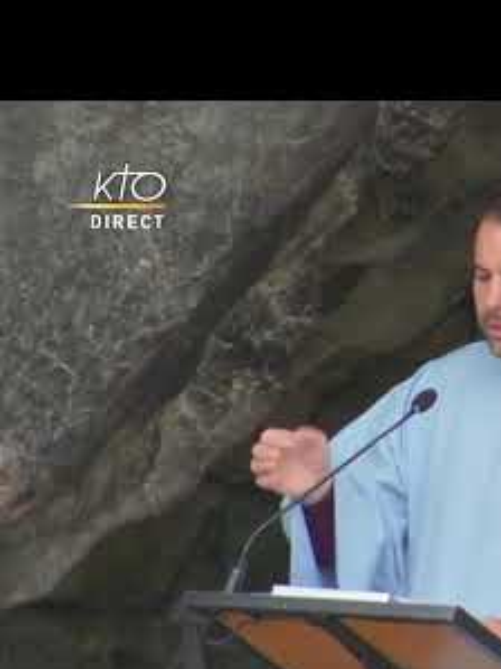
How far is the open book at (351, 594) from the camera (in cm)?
1767.2
